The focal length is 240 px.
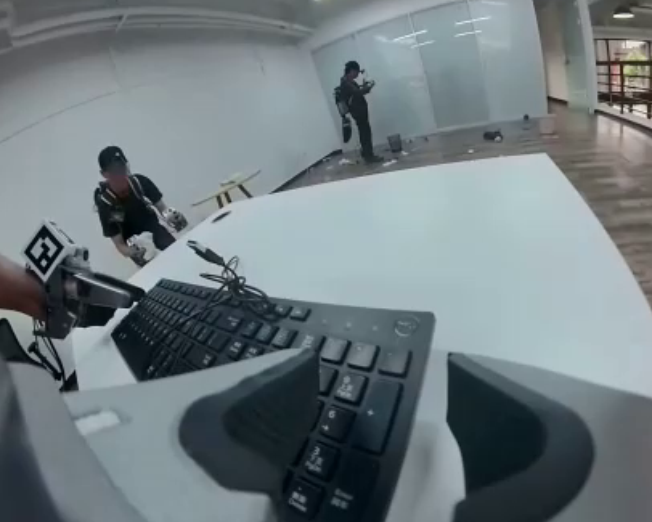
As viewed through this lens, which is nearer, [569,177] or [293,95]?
[569,177]

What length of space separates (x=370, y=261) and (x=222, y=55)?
436.9cm

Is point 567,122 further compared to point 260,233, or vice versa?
point 567,122

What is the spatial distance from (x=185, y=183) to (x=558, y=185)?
341.8 centimetres

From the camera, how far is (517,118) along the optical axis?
123.72 inches

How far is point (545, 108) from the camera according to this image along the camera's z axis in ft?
9.10

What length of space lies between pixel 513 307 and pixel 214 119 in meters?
3.90

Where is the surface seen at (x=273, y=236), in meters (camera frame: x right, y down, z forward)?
(-0.089, -0.040, 0.419)

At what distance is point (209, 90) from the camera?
290.0 cm

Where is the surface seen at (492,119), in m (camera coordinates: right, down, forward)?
(3.000, -2.656, 3.399)

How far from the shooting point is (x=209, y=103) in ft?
9.67

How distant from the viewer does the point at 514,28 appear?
222.6cm

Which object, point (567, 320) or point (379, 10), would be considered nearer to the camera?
point (567, 320)

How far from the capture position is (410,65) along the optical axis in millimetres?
3518

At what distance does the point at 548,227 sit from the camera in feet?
0.56

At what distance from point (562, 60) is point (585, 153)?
439.0 cm

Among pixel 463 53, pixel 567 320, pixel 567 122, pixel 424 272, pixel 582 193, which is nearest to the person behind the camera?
pixel 567 320

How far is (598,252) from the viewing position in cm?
12.5

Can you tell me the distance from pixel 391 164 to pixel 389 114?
6.517 feet

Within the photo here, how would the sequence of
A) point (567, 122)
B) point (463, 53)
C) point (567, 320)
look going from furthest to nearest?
point (463, 53), point (567, 122), point (567, 320)

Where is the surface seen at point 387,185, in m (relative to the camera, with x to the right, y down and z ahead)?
(0.107, -0.135, 0.411)

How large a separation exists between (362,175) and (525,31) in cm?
398.5

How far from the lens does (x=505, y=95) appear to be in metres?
3.03
